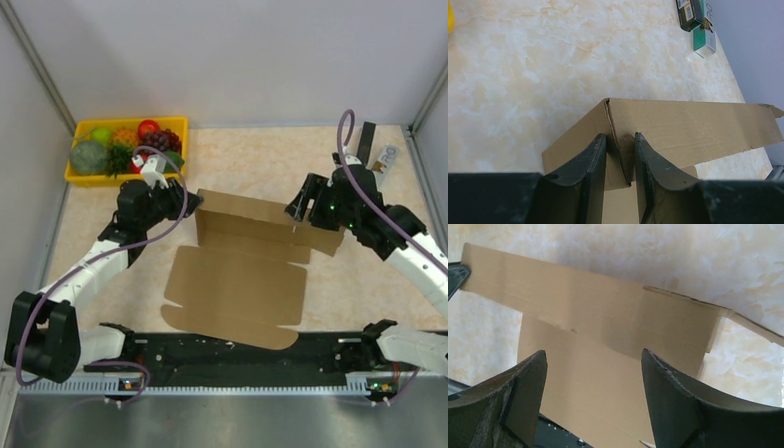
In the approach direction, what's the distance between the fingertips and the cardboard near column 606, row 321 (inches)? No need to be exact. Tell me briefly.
The cardboard near column 606, row 321: 2 inches.
